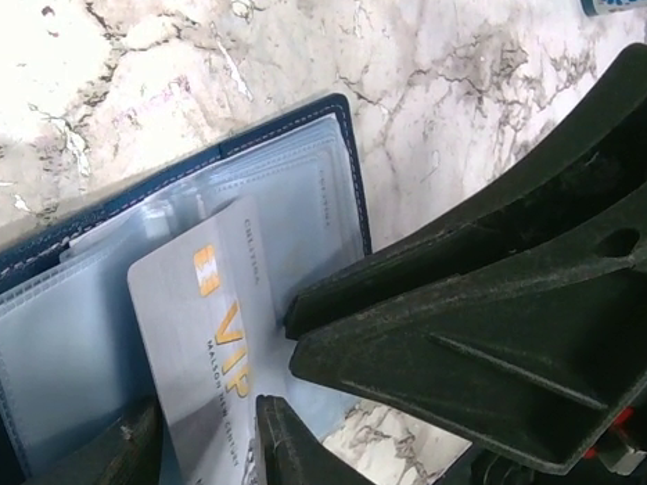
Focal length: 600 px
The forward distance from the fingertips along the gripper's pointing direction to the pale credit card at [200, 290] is 0.019 m.
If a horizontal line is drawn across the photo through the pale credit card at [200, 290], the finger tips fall below it.
